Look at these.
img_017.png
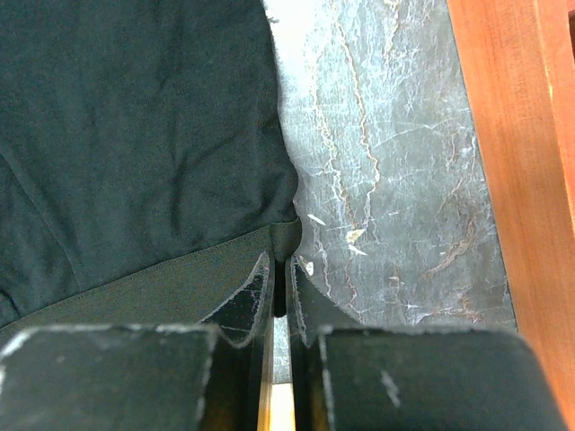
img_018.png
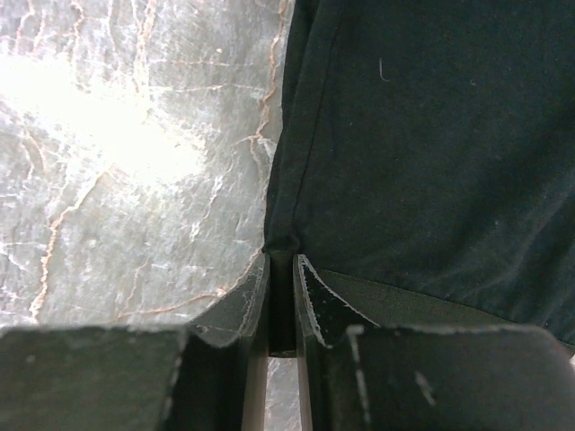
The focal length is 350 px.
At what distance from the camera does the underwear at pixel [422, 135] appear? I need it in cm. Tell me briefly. 14.3 centimeters from the camera.
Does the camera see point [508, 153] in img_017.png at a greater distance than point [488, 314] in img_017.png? No
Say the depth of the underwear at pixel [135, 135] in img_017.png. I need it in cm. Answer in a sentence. I'd say 14.6 centimeters.
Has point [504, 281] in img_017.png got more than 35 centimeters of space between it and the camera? No
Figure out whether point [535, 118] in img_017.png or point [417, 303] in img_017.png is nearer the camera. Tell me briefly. point [535, 118] in img_017.png
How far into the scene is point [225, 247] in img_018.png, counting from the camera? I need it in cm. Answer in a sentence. The camera is 15.1 centimeters from point [225, 247] in img_018.png.
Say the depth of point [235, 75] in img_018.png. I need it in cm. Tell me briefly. Looks like 13.4 centimeters.
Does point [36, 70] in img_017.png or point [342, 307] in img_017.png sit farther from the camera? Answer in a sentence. It would be point [36, 70] in img_017.png.
